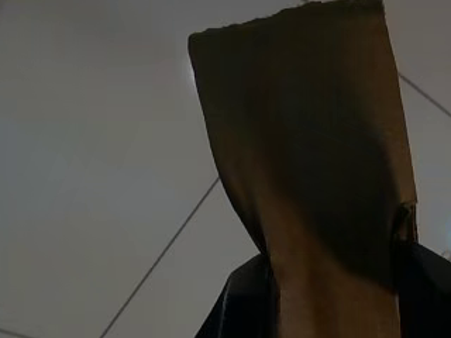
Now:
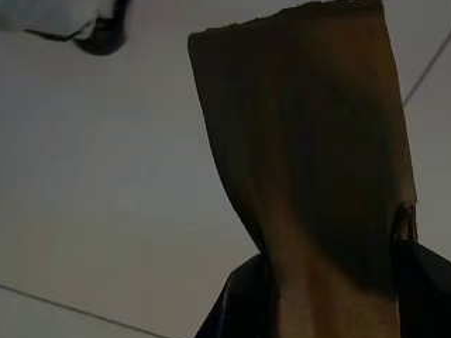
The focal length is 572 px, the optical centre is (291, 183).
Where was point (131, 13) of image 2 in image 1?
out of view
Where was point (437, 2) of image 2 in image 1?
hidden
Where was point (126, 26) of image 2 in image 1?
out of view
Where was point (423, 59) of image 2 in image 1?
hidden
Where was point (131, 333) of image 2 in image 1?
out of view
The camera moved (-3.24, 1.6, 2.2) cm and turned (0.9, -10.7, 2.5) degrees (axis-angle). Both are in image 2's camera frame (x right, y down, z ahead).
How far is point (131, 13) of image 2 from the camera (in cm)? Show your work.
Match in image 1: out of view, so can't triangulate
Depth ~ 57.6 cm
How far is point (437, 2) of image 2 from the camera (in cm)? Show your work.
Match in image 1: hidden, so can't triangulate
Depth ~ 61.7 cm
